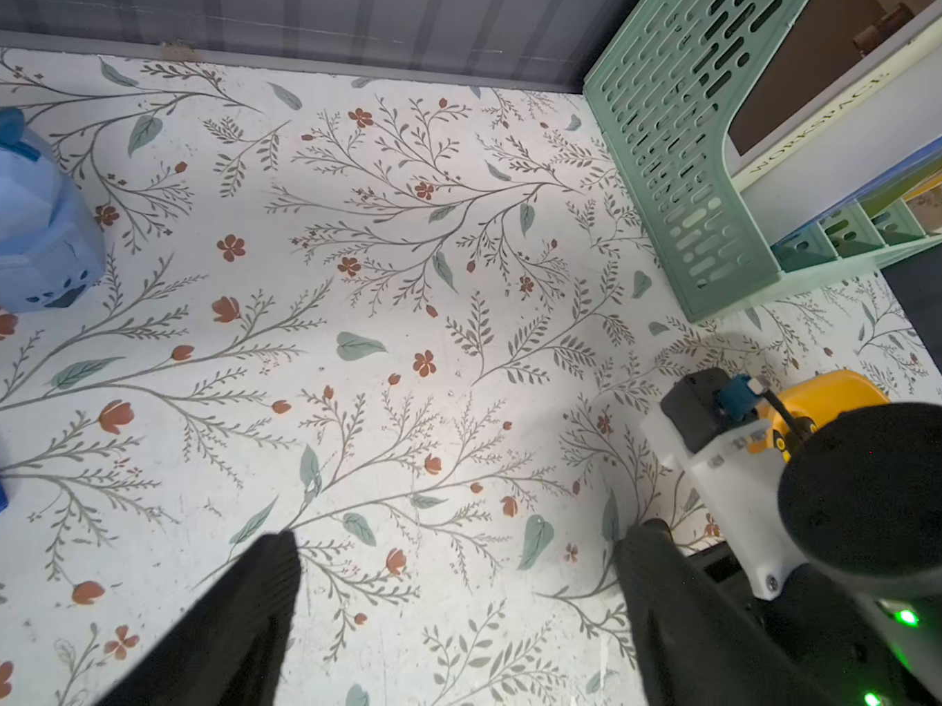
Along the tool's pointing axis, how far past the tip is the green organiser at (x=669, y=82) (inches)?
Something like 14.0 inches.
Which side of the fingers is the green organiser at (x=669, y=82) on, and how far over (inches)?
7.1 inches to the right, more or less.
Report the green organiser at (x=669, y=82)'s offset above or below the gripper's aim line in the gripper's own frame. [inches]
2.3 inches up.
